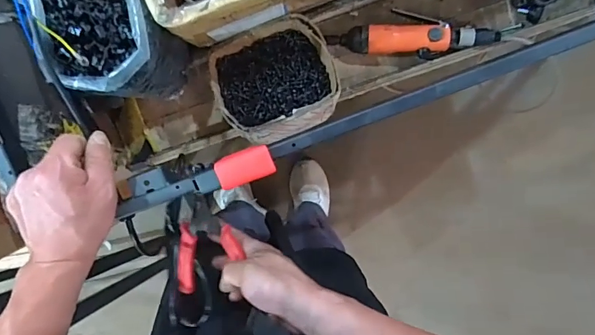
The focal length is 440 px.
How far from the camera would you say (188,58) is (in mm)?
622

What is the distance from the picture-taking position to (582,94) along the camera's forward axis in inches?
54.26

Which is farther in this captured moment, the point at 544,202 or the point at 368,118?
the point at 544,202

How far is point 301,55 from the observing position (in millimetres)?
614

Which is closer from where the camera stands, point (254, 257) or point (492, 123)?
point (254, 257)

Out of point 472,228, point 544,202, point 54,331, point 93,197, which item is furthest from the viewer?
point 472,228

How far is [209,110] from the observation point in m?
0.682

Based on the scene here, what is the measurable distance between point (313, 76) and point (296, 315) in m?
0.323

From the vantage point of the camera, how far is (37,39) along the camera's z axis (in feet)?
1.512

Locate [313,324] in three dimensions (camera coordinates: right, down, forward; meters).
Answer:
(0.016, 0.157, 0.446)

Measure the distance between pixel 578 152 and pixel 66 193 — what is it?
1.486 metres

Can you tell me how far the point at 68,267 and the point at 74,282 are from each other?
1.8cm

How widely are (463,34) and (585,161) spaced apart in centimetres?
100.5

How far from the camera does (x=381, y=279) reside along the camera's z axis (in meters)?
1.361

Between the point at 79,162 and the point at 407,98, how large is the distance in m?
0.322

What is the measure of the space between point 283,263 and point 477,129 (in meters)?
1.038

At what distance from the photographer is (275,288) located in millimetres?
453

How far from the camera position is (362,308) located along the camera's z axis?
0.440 m

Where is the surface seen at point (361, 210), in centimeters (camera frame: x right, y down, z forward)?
(19.6, 13.1, 137.1)

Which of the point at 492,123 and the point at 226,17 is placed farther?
the point at 492,123

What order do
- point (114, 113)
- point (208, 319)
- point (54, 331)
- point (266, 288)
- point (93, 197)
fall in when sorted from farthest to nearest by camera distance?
point (114, 113) → point (208, 319) → point (266, 288) → point (93, 197) → point (54, 331)

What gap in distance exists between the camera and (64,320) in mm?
380

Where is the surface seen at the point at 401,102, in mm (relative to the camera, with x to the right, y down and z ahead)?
(100, -64, 429)
